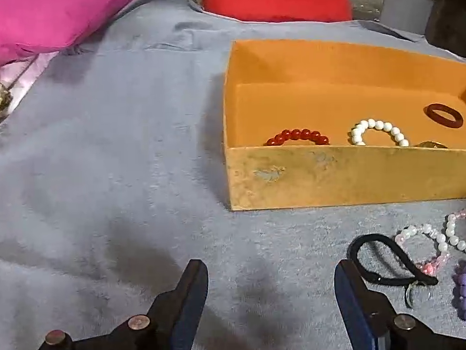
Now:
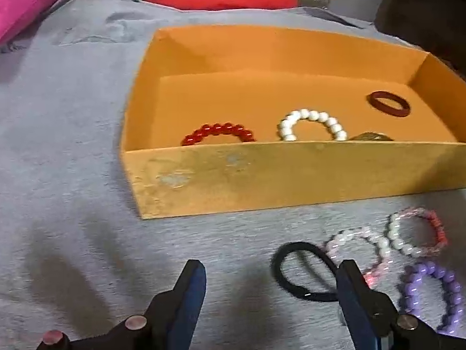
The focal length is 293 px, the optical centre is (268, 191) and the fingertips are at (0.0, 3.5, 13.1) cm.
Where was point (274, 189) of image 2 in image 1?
[351, 187]
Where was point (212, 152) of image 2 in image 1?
[303, 151]
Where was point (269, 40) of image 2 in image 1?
[334, 55]
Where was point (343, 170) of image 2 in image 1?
[409, 173]
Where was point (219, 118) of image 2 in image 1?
[297, 124]
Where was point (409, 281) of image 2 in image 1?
[462, 273]
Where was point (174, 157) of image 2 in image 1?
[270, 154]
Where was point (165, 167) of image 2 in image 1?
[261, 164]
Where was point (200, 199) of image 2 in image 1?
[287, 194]
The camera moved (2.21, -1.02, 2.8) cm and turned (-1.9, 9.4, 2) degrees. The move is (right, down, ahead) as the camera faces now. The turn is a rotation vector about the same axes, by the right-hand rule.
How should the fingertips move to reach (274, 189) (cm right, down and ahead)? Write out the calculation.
In image 1: (351, 187)
Lens distortion: too large to triangulate
Depth by eye ≈ 19.1 cm
Right of the camera = (x - centre x) · depth / focal length = (274 - 268) · 19.1 / 293 = 0.4 cm
Down from the camera = (y - centre y) · depth / focal length = (189 - 191) · 19.1 / 293 = -0.1 cm
Offset = (right, down, depth) - fingertips = (0.4, -0.1, 19.1) - (0.0, 3.5, 13.1) = (0.4, -3.6, 6.0) cm
If I closed now, would that point be between the fingertips? no
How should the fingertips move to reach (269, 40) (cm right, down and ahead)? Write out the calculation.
In image 1: (334, 55)
Lens distortion: too large to triangulate
Depth by eye ≈ 30.0 cm
Right of the camera ≈ 0.1 cm
Down from the camera ≈ -17.0 cm
Offset = (right, down, depth) - fingertips = (0.1, -17.0, 30.0) - (0.0, 3.5, 13.1) = (0.1, -20.5, 16.9) cm
If I closed now, would that point be between the fingertips? no
